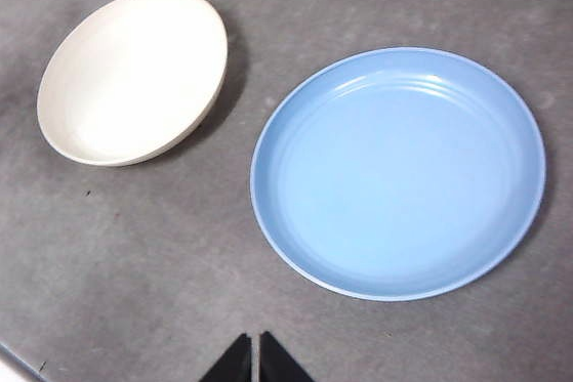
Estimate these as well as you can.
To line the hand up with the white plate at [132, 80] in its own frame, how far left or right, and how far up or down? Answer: 121 millimeters left, 51 millimeters up
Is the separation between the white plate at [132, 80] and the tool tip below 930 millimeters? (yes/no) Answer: Yes
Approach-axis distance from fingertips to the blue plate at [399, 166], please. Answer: 239 millimeters
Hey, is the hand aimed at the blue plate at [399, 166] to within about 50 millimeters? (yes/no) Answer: No
